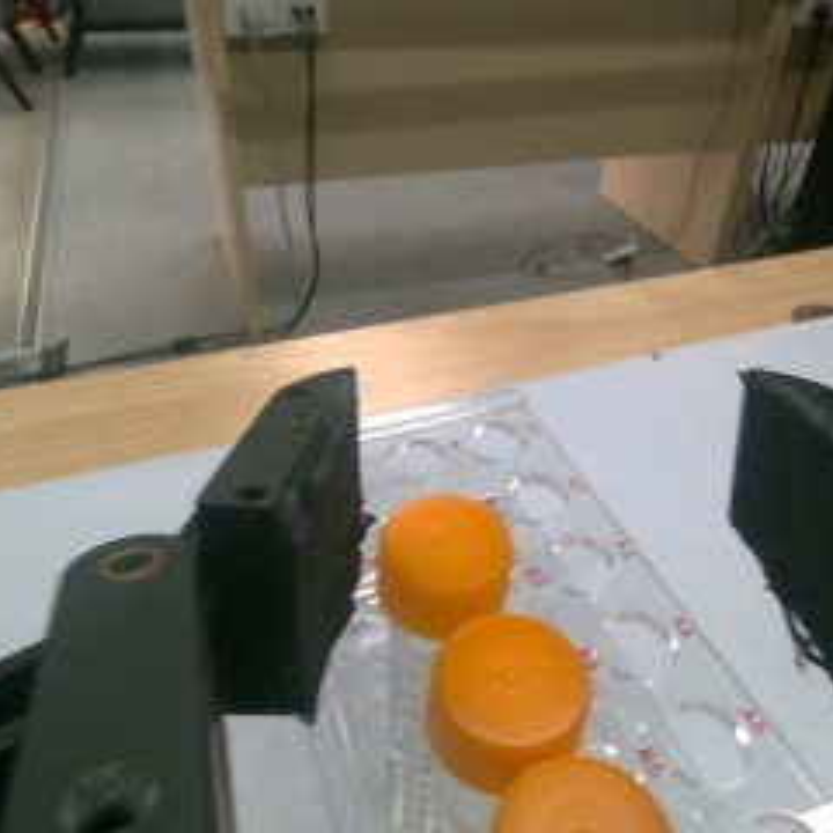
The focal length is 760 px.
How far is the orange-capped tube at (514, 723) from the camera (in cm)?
9.7
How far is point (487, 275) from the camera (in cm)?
189.7
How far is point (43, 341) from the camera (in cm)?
158.5
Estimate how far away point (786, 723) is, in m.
0.226
